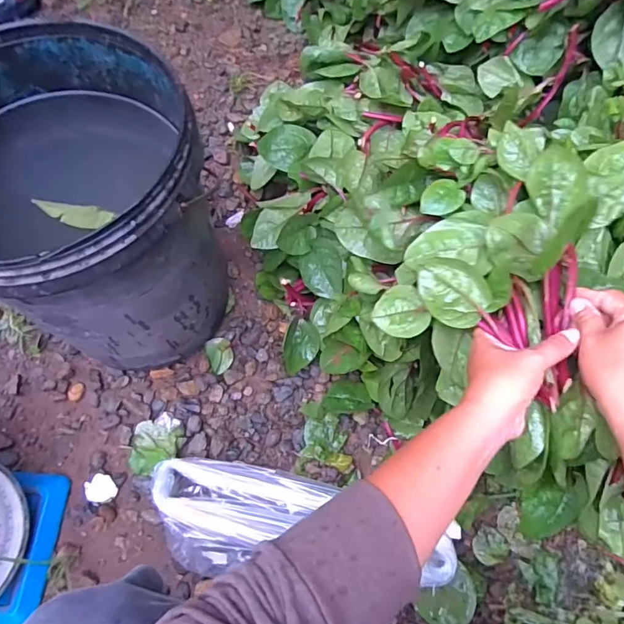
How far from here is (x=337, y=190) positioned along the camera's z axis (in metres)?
0.666

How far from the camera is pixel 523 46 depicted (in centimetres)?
70.7

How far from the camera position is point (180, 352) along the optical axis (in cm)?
69.5

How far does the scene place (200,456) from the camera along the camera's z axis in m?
0.677

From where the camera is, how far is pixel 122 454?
685 millimetres

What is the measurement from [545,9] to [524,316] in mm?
476

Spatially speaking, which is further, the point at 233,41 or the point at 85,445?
the point at 233,41

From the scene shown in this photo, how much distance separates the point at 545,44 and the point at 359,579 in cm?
76.0

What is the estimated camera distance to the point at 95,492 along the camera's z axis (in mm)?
660

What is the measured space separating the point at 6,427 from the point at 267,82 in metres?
0.797

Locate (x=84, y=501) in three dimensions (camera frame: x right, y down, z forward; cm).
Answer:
(-32.9, 27.7, 65.5)

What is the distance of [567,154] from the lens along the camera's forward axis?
47.2cm

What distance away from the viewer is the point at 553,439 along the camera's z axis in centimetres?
40.5

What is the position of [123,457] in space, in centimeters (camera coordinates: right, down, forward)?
(-28.1, 22.2, 68.3)

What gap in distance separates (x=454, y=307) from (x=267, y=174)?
0.453 m

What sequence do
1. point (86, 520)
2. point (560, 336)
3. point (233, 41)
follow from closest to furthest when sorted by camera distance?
point (560, 336) < point (86, 520) < point (233, 41)

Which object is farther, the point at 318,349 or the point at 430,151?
the point at 318,349

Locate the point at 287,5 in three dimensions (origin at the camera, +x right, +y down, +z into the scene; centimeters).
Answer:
(-5.1, -64.9, 103.7)

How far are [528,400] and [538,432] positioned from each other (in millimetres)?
52

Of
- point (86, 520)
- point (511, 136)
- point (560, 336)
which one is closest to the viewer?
point (560, 336)

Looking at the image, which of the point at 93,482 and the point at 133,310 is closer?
the point at 133,310

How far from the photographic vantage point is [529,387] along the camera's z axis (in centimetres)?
36.9

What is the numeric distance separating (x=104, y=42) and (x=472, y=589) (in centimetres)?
80.5
